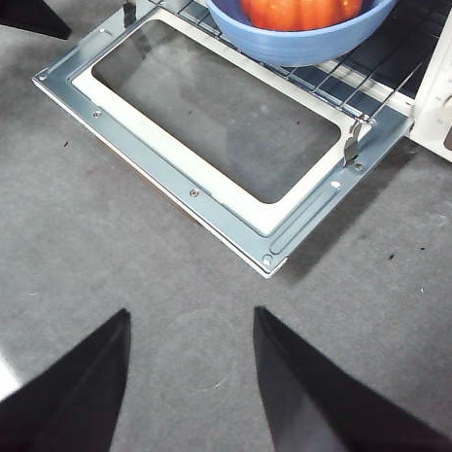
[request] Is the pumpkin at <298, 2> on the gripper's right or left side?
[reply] Right
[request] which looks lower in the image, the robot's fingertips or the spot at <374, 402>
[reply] The spot at <374, 402>
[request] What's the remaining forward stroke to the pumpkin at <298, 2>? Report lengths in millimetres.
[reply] Approx. 207 millimetres
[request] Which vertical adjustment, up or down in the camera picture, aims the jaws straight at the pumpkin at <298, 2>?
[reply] Up
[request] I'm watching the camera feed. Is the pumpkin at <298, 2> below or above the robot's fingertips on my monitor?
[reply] Above
